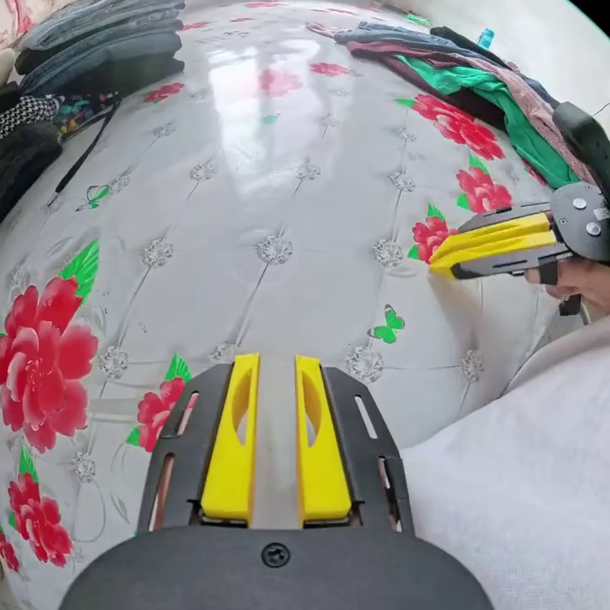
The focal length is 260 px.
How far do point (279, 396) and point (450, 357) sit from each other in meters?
0.158

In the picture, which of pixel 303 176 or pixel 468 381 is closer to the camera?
pixel 468 381

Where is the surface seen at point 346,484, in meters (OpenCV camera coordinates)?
(0.013, 0.050, 0.060)

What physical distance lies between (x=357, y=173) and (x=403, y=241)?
0.313ft

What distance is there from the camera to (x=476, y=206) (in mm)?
286

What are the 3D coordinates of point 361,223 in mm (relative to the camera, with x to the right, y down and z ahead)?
(56, -83, 250)

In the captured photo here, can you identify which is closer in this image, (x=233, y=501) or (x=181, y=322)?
(x=233, y=501)

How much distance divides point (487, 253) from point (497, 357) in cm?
11.5

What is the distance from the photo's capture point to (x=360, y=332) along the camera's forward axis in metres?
0.211

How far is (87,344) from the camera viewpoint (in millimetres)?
180

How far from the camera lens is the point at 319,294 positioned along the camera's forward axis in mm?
219

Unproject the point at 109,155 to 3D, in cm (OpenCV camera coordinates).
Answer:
(-26.0, -22.7, 26.3)

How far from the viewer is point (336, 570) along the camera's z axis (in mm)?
33

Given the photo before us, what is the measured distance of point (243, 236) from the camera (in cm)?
23.0

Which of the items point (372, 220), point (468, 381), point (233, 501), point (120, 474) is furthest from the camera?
point (372, 220)

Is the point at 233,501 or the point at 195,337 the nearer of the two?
the point at 233,501

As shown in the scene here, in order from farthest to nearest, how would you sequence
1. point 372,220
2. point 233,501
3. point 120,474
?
point 372,220 > point 120,474 > point 233,501

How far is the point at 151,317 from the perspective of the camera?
0.196 meters

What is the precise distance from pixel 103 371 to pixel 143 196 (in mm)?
190

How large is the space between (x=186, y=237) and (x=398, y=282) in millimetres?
201

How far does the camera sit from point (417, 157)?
29.9 centimetres

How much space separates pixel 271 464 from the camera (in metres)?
0.167

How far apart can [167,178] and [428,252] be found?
28.9cm
